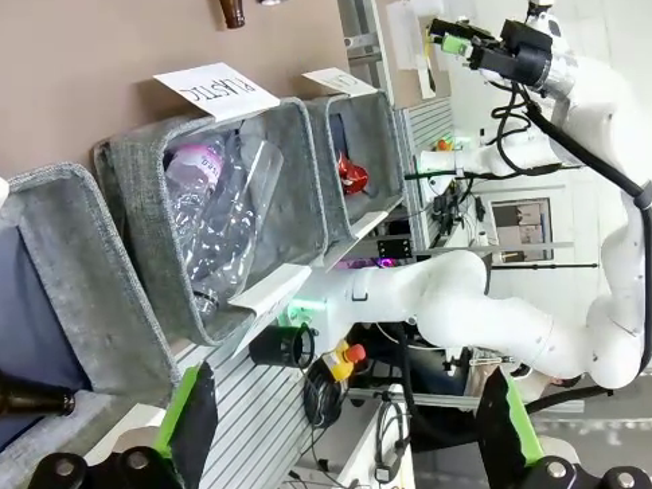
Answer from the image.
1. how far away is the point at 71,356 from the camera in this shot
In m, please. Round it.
0.41 m from the camera.
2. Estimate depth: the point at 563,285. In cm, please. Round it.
Around 313 cm.
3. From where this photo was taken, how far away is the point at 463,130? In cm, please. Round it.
I'd estimate 293 cm.
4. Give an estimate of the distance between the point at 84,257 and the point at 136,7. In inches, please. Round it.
Straight line: 12 in.
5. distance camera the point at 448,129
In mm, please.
It's about 2621 mm away.
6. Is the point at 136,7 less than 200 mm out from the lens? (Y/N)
N
